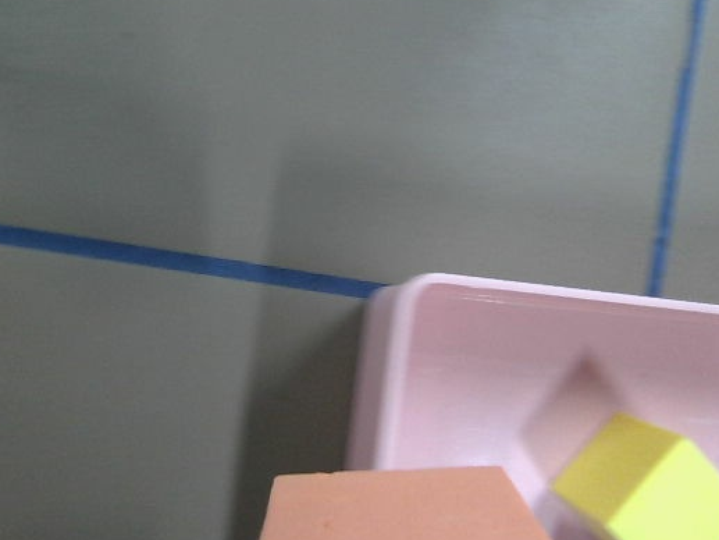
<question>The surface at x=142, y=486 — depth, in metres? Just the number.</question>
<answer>0.338</answer>
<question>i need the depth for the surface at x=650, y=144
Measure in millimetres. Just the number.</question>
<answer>390</answer>
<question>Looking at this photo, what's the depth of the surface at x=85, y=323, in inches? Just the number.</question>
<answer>13.0</answer>
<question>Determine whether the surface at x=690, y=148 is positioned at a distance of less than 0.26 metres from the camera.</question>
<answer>no</answer>
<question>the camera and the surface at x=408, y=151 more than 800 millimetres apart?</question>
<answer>no</answer>
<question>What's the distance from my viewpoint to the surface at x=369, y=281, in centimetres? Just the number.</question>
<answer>35.9</answer>
